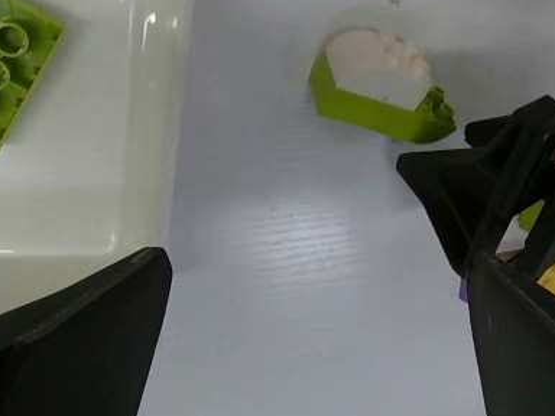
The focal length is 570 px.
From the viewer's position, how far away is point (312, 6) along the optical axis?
0.294m

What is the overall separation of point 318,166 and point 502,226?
11.8 cm

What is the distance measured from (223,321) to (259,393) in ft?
0.212

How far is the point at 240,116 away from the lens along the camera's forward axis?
0.996ft

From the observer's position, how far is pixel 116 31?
0.268 metres

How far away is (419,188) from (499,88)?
0.102m

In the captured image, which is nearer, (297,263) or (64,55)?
(64,55)

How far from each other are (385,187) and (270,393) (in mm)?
156

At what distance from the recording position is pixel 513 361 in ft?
0.337

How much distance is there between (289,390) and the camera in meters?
0.383

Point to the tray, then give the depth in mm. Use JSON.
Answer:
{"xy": [59, 210], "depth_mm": 290}

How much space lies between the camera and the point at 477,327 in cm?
13.1

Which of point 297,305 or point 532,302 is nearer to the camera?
point 532,302

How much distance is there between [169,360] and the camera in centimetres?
34.5

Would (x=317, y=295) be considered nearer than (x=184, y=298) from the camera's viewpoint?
No

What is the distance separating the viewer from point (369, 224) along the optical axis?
35.4 cm

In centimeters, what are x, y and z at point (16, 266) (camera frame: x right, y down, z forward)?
(-12.9, 2.9, 29.5)

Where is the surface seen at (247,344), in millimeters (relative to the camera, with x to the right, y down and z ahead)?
(-18, 85, 358)
